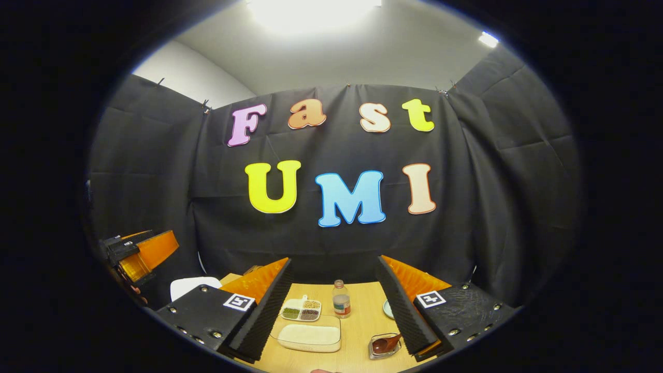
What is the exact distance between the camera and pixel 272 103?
941 millimetres

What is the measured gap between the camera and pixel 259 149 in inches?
35.79

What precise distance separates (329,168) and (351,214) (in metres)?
0.304

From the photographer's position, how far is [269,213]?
0.867 m

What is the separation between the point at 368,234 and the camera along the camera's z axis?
2.733ft

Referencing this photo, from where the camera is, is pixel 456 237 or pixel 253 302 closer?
pixel 253 302

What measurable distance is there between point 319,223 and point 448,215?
742mm

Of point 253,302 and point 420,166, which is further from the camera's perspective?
point 420,166

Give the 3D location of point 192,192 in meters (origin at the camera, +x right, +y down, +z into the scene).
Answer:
(-0.885, 0.021, 0.775)

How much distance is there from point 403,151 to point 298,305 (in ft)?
3.424

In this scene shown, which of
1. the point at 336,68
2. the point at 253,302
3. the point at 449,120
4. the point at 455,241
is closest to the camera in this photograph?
the point at 253,302

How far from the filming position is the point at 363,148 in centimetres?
89.5

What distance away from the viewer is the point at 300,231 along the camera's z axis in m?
0.857

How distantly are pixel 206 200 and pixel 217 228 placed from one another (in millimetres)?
198

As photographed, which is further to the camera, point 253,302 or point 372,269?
point 372,269

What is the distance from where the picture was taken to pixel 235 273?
798mm

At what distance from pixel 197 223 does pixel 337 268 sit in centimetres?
91.7

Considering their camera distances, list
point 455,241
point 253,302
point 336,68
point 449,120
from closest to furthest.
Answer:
point 253,302 < point 455,241 < point 449,120 < point 336,68

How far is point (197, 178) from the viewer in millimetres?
768

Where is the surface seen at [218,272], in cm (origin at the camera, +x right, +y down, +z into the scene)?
(-74.5, 61.5, 76.2)

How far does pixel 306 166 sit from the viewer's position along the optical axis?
0.894 m

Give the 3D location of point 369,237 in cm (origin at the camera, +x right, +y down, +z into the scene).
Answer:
(19.4, 28.3, 83.1)

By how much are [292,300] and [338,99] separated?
1314mm
